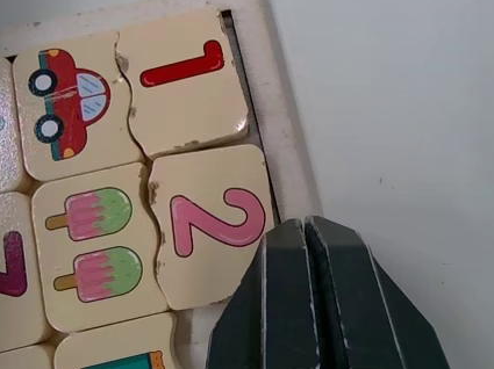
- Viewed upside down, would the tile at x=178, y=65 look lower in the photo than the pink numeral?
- yes
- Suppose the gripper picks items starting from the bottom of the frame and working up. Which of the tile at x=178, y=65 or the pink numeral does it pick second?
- the tile
